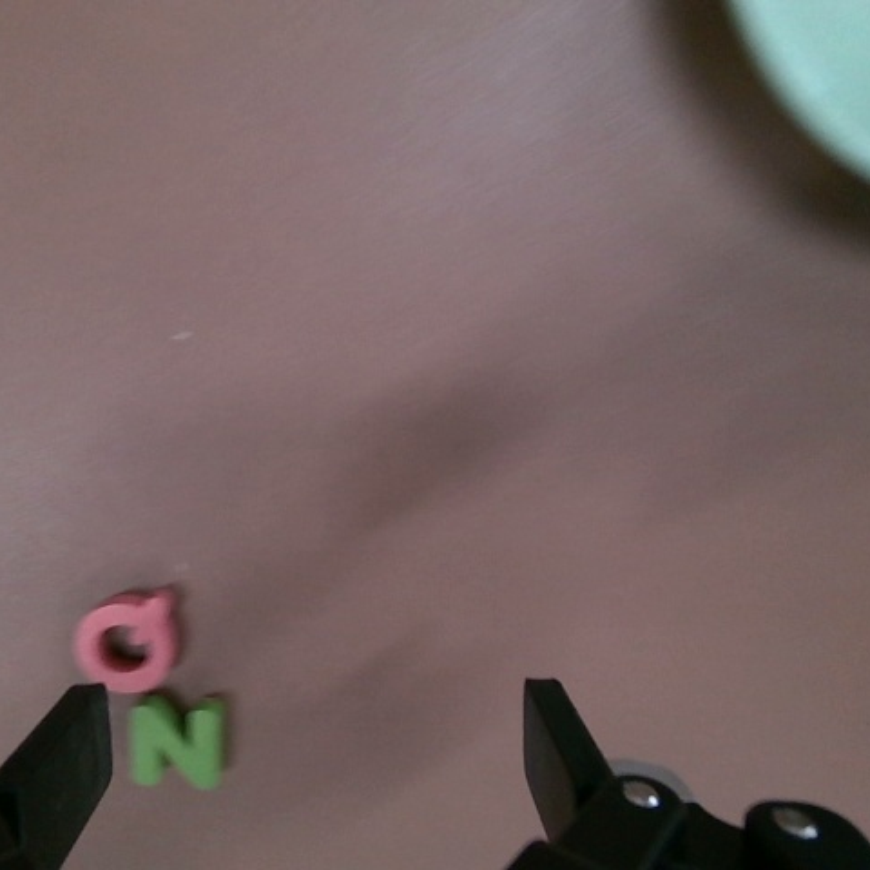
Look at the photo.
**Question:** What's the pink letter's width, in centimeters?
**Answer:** Somewhere near 3.6 cm.

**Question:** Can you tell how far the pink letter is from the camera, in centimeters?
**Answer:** Roughly 23.4 cm.

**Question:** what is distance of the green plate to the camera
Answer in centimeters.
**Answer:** I'd estimate 19.2 cm.

